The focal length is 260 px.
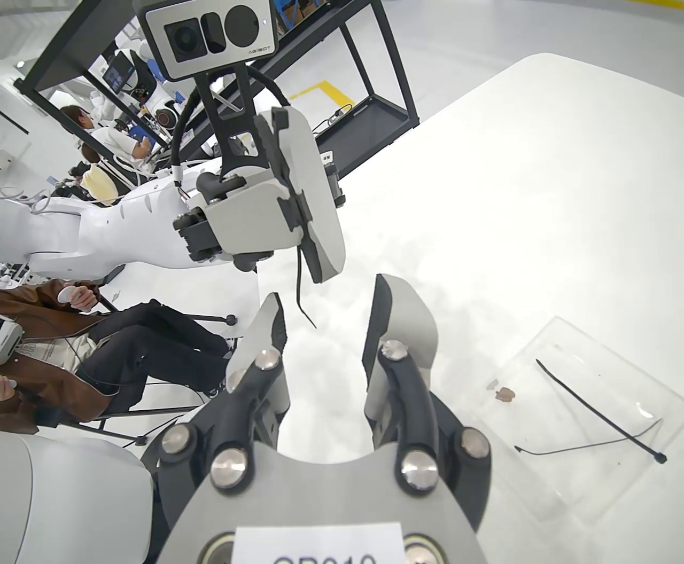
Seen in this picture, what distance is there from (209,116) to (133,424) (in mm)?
1720

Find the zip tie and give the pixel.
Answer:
[298, 291]

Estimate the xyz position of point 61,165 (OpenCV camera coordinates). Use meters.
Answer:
(-3.455, -1.348, 2.998)

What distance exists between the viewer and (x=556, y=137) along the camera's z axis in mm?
294

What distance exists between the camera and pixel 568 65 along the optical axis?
342 mm

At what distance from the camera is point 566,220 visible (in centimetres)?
24.3

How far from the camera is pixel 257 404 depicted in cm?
7.0

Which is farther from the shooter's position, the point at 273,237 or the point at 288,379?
the point at 288,379

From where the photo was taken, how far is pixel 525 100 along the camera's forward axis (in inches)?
13.68

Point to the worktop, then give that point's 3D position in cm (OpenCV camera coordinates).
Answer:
[535, 159], at (24.0, -13.4, 29.3)

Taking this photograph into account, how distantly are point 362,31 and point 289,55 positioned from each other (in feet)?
9.693

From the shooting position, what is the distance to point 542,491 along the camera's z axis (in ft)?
0.534

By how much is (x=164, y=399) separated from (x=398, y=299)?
1.592 metres

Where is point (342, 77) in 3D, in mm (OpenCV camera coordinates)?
(64, -1725, 2230)

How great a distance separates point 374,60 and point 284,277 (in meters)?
2.454

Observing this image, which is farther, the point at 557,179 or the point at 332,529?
the point at 557,179

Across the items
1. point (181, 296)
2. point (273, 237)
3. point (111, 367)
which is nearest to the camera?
point (273, 237)

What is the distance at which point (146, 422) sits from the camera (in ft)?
4.090

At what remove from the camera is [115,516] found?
1.014 ft
